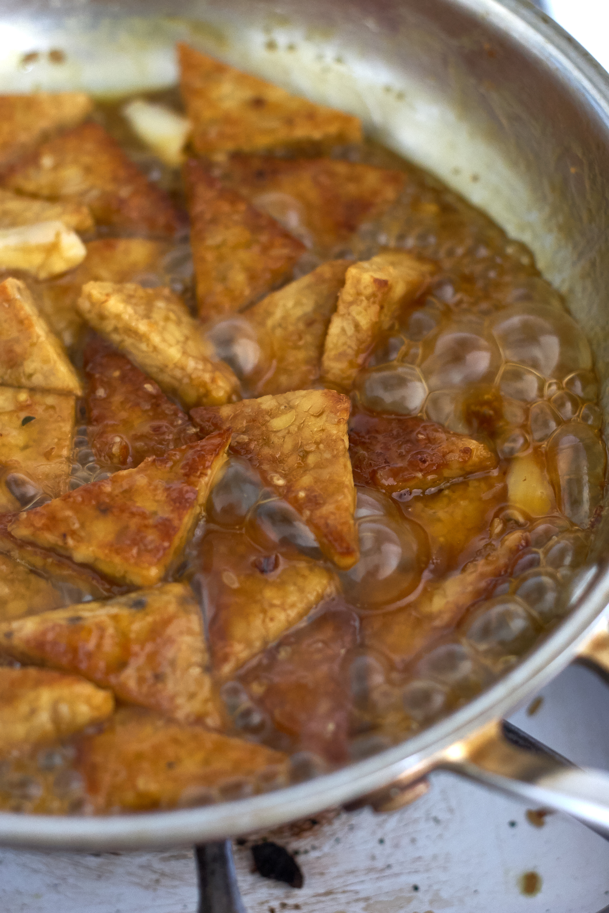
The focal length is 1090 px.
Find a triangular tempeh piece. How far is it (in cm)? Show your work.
Pixel: (130, 514)
Edge pixels: (16, 538), (225, 459)
Size in the image = sqrt((225 - 16)**2 + (538 - 459)**2) = 223 px
True size ~ 6.2 cm
Depth = focal length * true size / size in the image = 1090 * 6.2 / 223 = 30.3 cm
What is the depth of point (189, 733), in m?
0.281
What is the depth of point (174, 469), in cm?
31.2
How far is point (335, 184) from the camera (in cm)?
38.9
